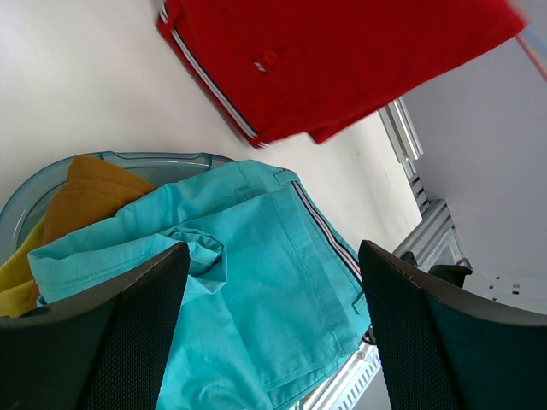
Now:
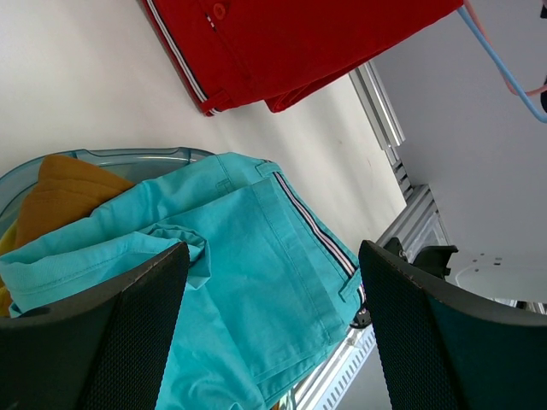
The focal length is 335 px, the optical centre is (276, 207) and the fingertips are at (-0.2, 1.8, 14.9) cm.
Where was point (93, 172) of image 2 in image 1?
[118, 174]
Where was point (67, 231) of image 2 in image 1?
[93, 230]
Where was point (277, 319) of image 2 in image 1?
[289, 328]
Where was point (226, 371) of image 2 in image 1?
[237, 377]
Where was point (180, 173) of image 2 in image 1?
[201, 178]
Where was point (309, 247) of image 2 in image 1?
[325, 257]
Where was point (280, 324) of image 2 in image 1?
[293, 332]
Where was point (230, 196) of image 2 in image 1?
[248, 202]
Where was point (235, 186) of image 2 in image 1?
[254, 193]
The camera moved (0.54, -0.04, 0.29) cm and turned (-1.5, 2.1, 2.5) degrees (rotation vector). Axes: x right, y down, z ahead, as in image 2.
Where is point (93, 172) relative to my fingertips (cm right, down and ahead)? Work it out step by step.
Match in image 1: (118, 174)
Lens distortion: small
Without the rotation = (118, 174) rotated by (1.5, -2.1, -2.5) degrees = (101, 172)
Disparity in x = 101 - 93 = 8 px, too small to triangulate
Estimated depth ≈ 25.9 cm
Right of the camera ≈ -14.3 cm
Down from the camera ≈ -2.7 cm
From the fingertips = (right, down, depth) - fingertips = (-14.3, -2.7, 25.9) - (-0.2, 1.8, 14.9) = (-14.1, -4.5, 11.0) cm
Between the fingers? no
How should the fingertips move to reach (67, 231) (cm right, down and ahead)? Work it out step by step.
Match in image 1: (93, 230)
Lens distortion: small
Without the rotation = (93, 230) rotated by (1.5, -2.1, -2.5) degrees = (78, 230)
Disparity in x = 78 - 67 = 11 px
Pixels from centre = 78 - 276 = -198 px
Depth = (focal length * move right - pixels from centre * move ahead) / disparity = (335 * 0.54 - (-198) * 0.29) / 11 = (180.9 - (-57.42)) / 11 = 238.32 / 11 = 21.7 cm
Right of the camera = (x - centre x) * depth / focal length = (67 - 276) * 21.7 / 335 = -13.5 cm
Down from the camera = (y - centre y) * depth / focal length = (231 - 207) * 21.7 / 335 = 1.6 cm
From the fingertips = (right, down, depth) - fingertips = (-13.5, 1.6, 21.7) - (-0.2, 1.8, 14.9) = (-13.3, -0.2, 6.8) cm
Between the fingers? no
